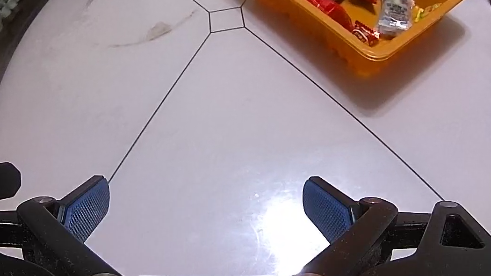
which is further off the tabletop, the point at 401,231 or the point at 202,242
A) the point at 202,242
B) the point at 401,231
B
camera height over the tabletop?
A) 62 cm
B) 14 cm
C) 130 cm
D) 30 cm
D
